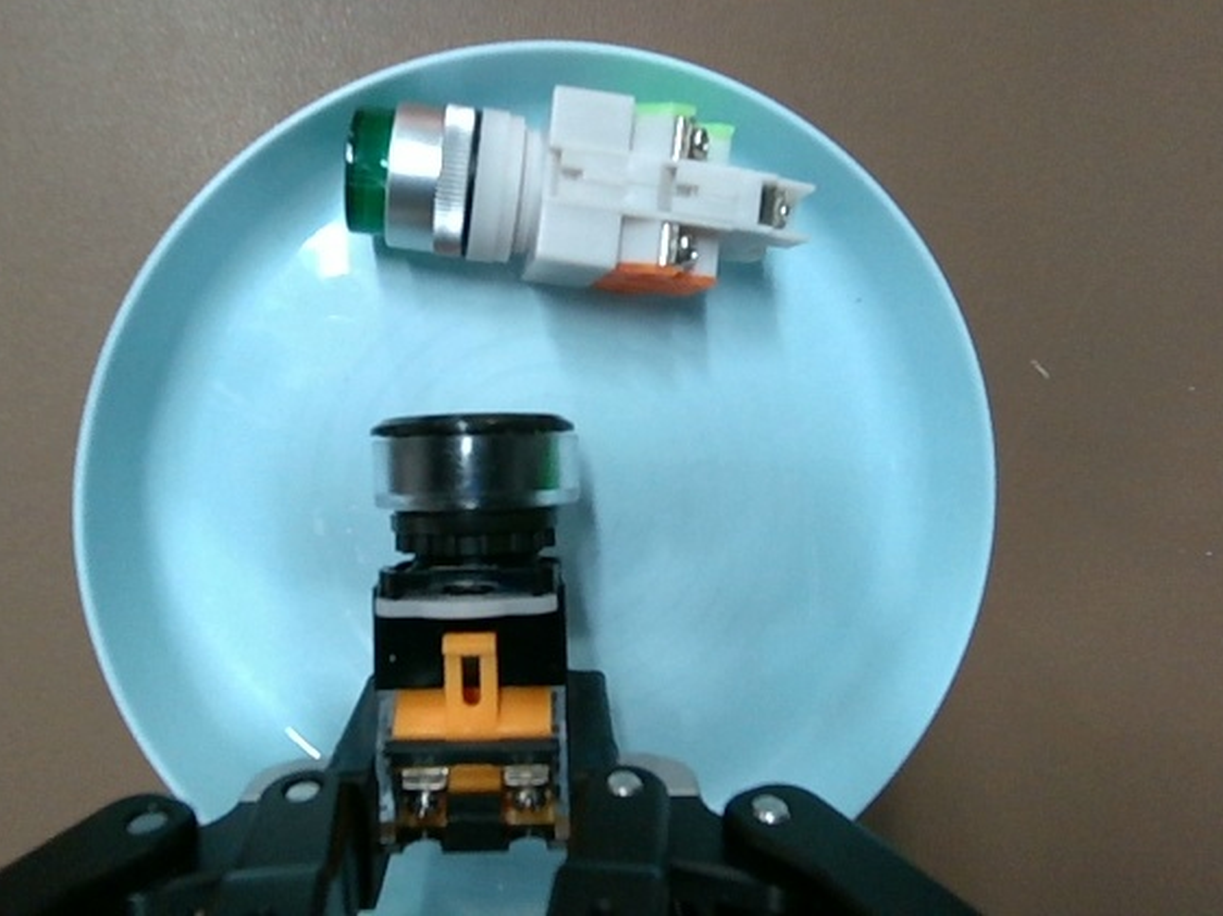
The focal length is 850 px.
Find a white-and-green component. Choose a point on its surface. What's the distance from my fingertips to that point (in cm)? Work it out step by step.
Where the fingertips would meet: at (487, 721), depth ≈ 16.4 cm
White-and-green component: at (553, 203), depth ≈ 14.5 cm
Ahead = object depth − fingertip depth = 14.5 − 16.4 = -1.9 cm
Right of the fingertips ≈ 1.3 cm
Down from the fingertips ≈ -9.6 cm
Distance = √(ahead² + right² + down²) = √((-1.9)² + 1.3² + (-9.6)²) = 9.9 cm
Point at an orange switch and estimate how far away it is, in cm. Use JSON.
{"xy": [473, 588], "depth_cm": 13.1}
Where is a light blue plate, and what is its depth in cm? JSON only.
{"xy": [793, 523], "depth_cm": 18.6}
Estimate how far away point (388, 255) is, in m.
0.171
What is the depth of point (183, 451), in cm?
16.8
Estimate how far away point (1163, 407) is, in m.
0.197
